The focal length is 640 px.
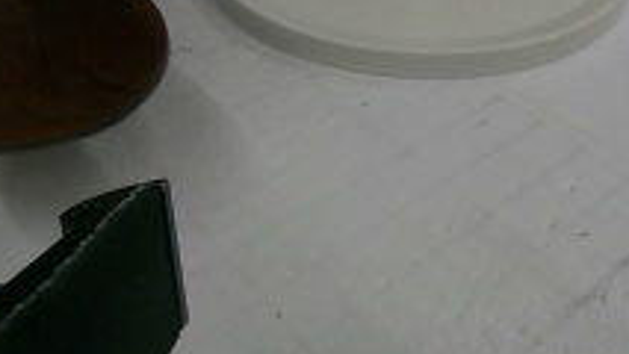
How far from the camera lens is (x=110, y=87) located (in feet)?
0.587

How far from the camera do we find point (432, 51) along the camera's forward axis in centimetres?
24.5

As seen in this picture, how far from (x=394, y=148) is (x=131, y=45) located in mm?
89

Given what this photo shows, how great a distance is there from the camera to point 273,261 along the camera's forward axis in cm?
19.1

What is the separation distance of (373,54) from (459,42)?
34 millimetres

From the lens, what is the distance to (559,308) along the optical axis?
0.170m

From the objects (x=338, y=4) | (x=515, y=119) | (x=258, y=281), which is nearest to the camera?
(x=258, y=281)

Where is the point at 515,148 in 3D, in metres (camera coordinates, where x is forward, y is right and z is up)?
(0.217, 0.070, 0.010)

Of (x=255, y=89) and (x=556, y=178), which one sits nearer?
(x=556, y=178)

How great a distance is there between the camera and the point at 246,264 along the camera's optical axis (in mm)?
190

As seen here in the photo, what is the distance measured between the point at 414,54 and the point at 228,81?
7.3 cm

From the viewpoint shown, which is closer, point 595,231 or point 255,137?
point 595,231

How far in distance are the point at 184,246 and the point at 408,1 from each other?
0.145 meters

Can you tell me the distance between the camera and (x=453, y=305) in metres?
0.174

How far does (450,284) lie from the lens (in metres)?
0.179

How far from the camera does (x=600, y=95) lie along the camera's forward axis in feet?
0.771

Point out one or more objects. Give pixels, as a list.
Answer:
- bowl (25, 45)

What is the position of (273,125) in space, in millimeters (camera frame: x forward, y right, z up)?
(235, -14, 18)
